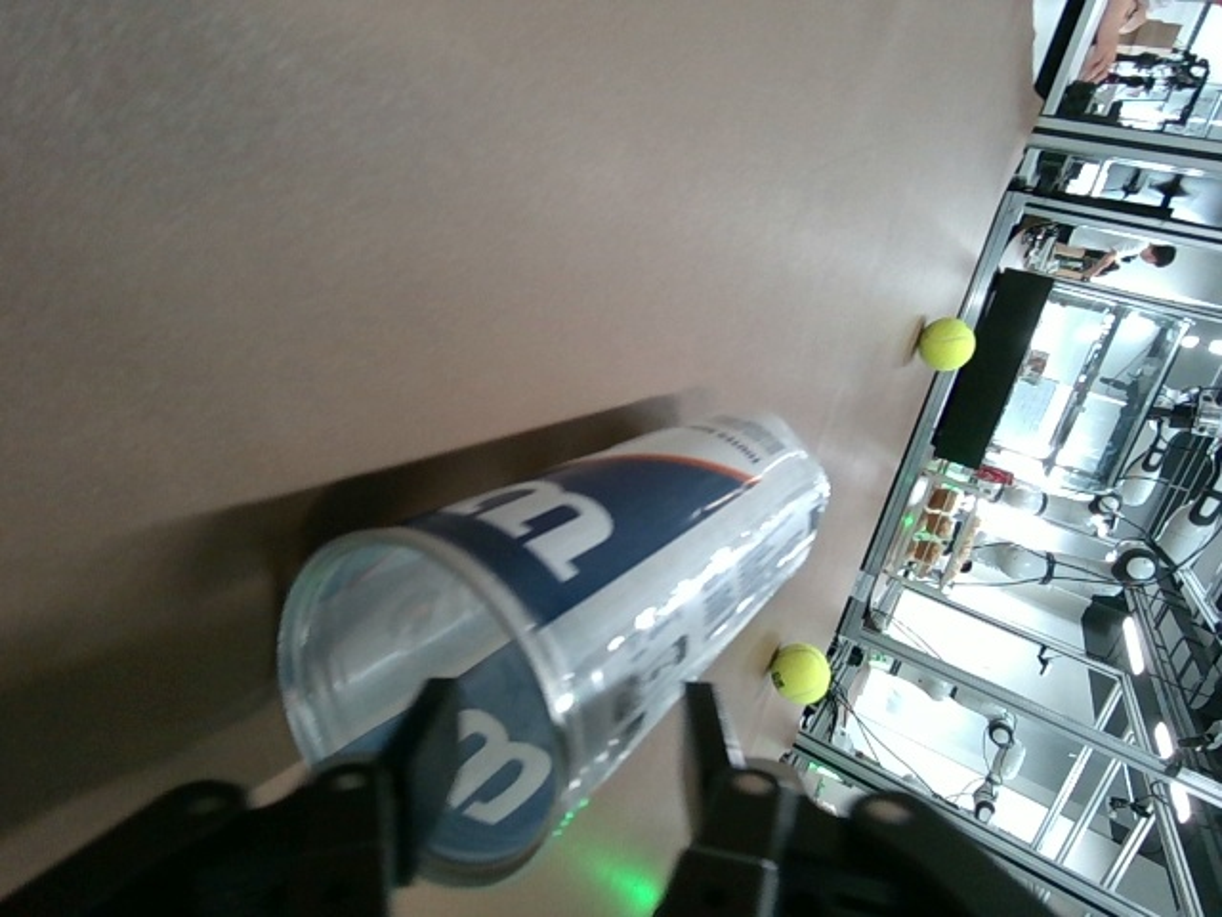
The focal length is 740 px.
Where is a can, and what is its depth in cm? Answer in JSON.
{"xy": [579, 591], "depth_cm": 15.3}
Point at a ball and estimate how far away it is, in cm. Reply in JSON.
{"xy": [948, 339], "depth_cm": 95.4}
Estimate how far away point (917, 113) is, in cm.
50.7
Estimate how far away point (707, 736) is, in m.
0.135
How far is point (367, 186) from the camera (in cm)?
13.9
